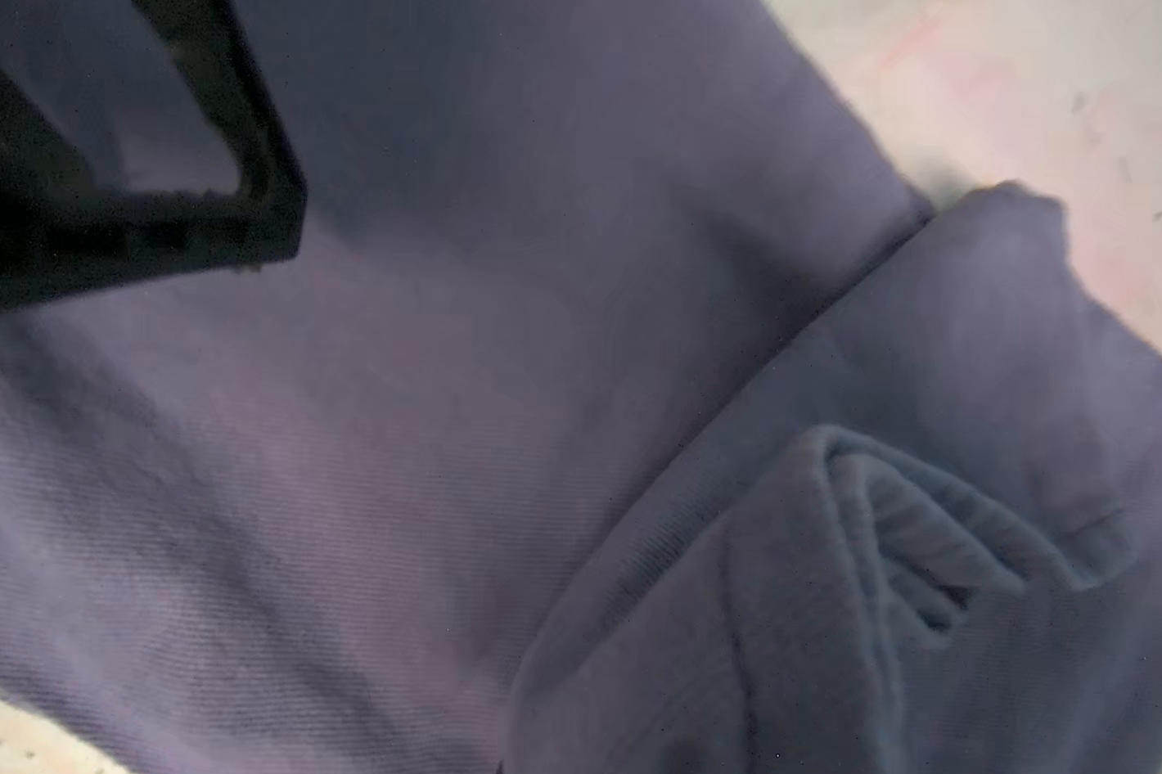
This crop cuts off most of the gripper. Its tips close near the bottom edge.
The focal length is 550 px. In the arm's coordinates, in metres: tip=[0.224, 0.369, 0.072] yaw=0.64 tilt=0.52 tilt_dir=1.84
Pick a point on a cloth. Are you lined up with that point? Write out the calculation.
Cloth: at (237, 511)
Spot straight below the gripper: (526, 768)
Offset right in the image ≈ -0.057 m
Offset up in the image ≈ 0.039 m
Image right, in the arm's axes = (cos(yaw), sin(yaw)) = (cos(0.64), sin(0.64)) = (0.802, 0.597)
Image up, in the arm's axes = (-sin(yaw), cos(yaw)) = (-0.597, 0.802)
Move = offset right · image right + offset up · image up = -0.057 · (0.802, 0.597) + 0.039 · (-0.597, 0.802) = (-0.069, -0.003) m
Goal = tip + move = (0.224, 0.369) + (-0.069, -0.003) = (0.155, 0.366) m
Length of the move = √((-0.069)² + (-0.003)²) = 0.069 m
Lined up (within 0.02 m)? 0.069 ≥ 0.02, so no
